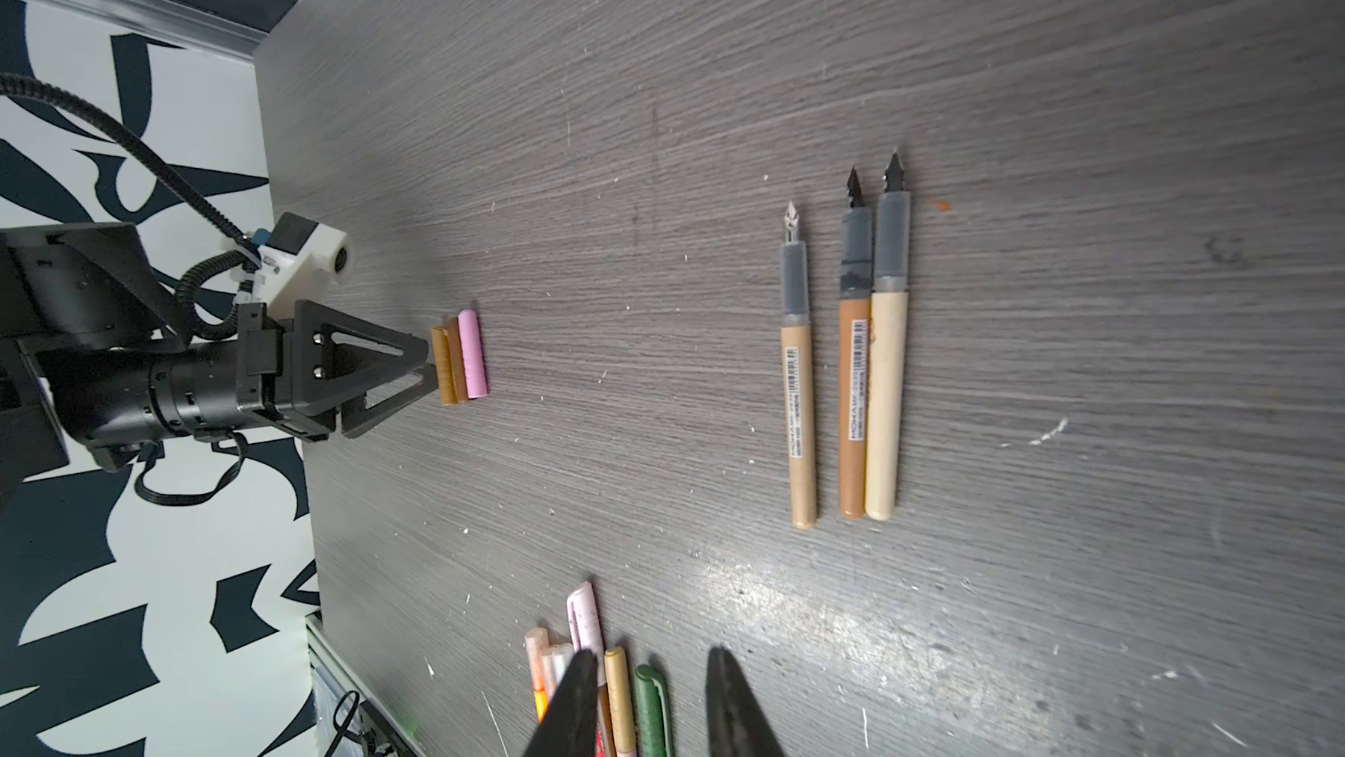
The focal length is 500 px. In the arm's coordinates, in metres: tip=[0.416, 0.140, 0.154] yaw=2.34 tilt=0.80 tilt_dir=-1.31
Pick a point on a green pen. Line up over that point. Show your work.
Green pen: at (654, 725)
Spot straight below the gripper: (877, 497)
Error right in the image: about -0.114 m
Error up in the image: about -0.148 m
Image right, in the arm's axes = (cos(yaw), sin(yaw)) = (cos(2.34), sin(2.34)) = (-0.696, 0.718)
Image up, in the arm's axes = (-sin(yaw), cos(yaw)) = (-0.718, -0.696)
Move = error right * image right + error up * image up = -0.114 * (-0.696, 0.718) + (-0.148) * (-0.718, -0.696) = (0.186, 0.021) m
Goal = tip + move = (0.416, 0.140) + (0.186, 0.021) = (0.602, 0.161) m
Distance to move = sqrt(0.186^2 + 0.021^2) = 0.187 m
Already lined up (within 0.02 m)? 0.187 >= 0.02, so no
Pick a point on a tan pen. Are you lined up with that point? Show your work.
Tan pen: at (794, 249)
Spot straight below the gripper: (877, 497)
Error right in the image: about -0.035 m
Error up in the image: about 0.090 m
Image right, in the arm's axes = (cos(yaw), sin(yaw)) = (cos(2.34), sin(2.34)) = (-0.696, 0.718)
Image up, in the arm's axes = (-sin(yaw), cos(yaw)) = (-0.718, -0.696)
Move = error right * image right + error up * image up = -0.035 * (-0.696, 0.718) + 0.090 * (-0.718, -0.696) = (-0.040, -0.088) m
Goal = tip + move = (0.416, 0.140) + (-0.040, -0.088) = (0.376, 0.052) m
Distance to move = sqrt((-0.040)^2 + (-0.088)^2) = 0.097 m
Lined up (within 0.02 m)? 0.097 >= 0.02, so no
